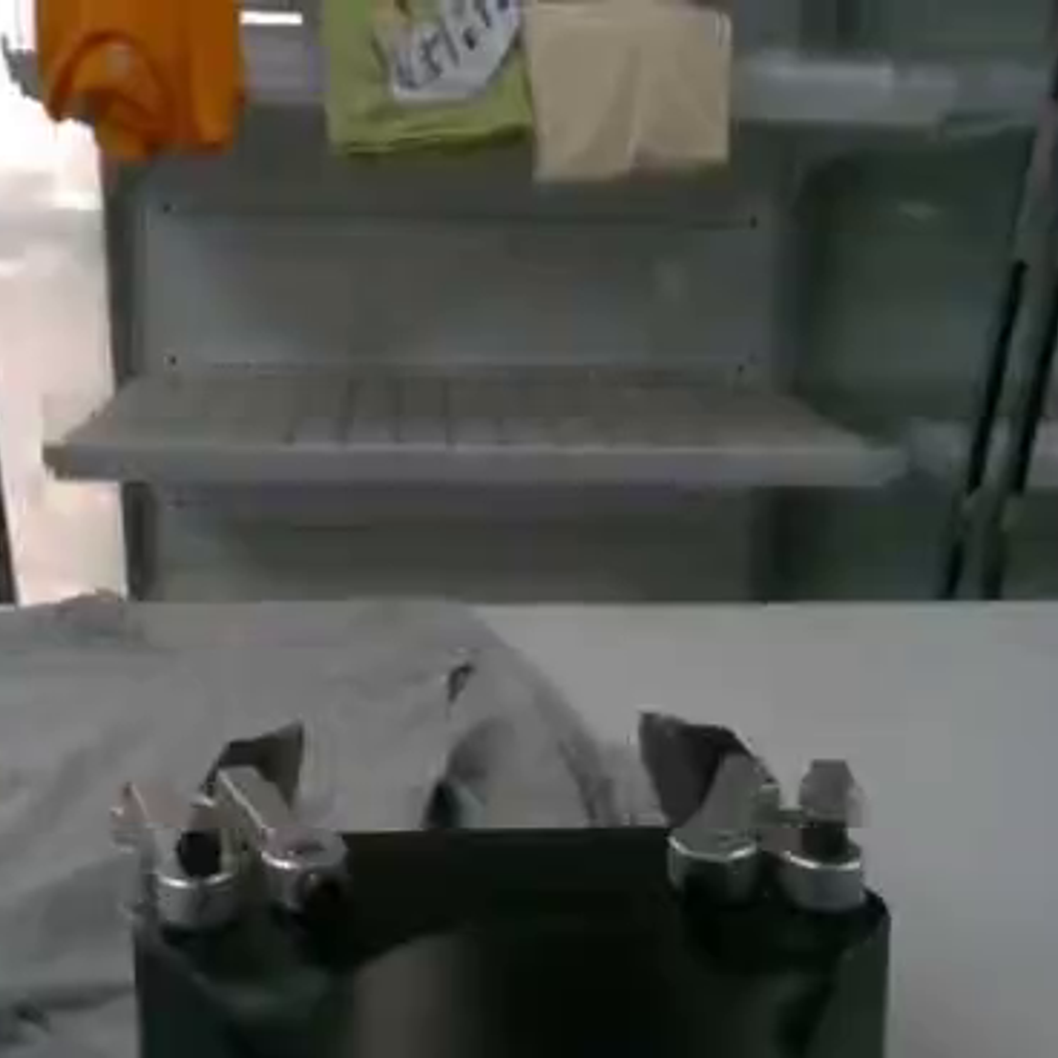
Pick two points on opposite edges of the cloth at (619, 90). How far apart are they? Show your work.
Actual size ~ 18.6 cm
Endpoints: (533, 90), (728, 90)
Apparent size = 728 - 533 = 195 px
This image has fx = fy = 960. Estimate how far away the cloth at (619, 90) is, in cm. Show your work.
Distance from the camera = focal length * actual size / apparent size = 960 * 18.6 / 195 = 91.6 cm
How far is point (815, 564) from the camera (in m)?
1.369
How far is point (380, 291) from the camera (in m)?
1.301
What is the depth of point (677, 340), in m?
1.339
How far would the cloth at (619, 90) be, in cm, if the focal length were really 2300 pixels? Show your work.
Distance from the camera = focal length * actual size / apparent size = 2300 * 18.6 / 195 = 219.4 cm
